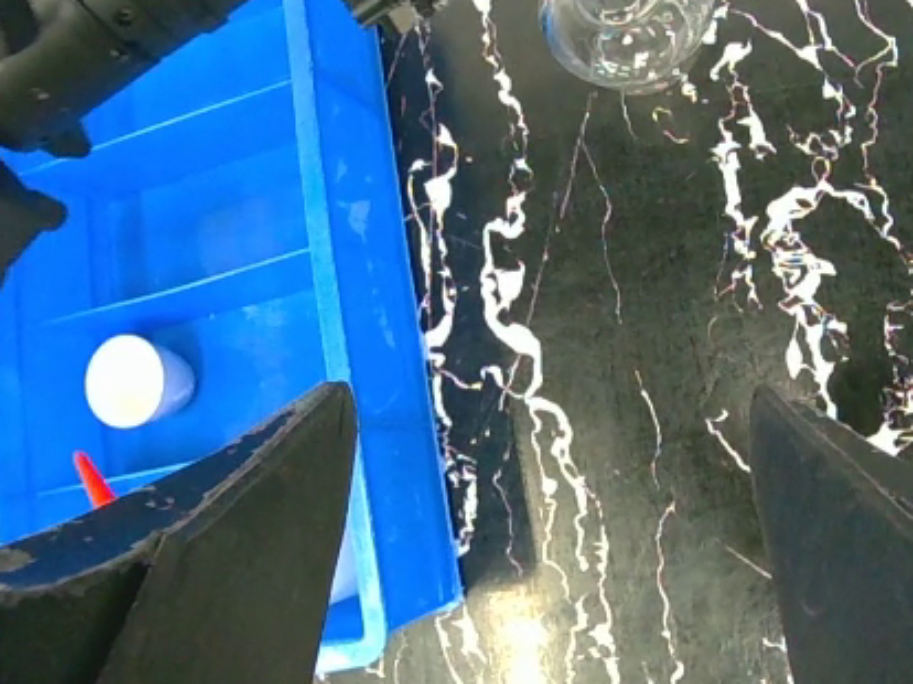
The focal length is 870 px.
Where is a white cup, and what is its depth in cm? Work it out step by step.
Location: (137, 378)
Endpoints: (87, 380), (192, 380)
Apparent span = 192 - 87 = 105 px
Actual span ~ 5.0 cm
Distance from the camera = focal length * actual span / apparent span = 870 * 5.0 / 105 = 41.4 cm
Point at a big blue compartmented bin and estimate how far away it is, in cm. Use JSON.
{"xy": [230, 234], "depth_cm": 46.9}
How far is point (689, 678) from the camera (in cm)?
37.3
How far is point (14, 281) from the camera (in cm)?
42.5
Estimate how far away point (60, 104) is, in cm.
23.9
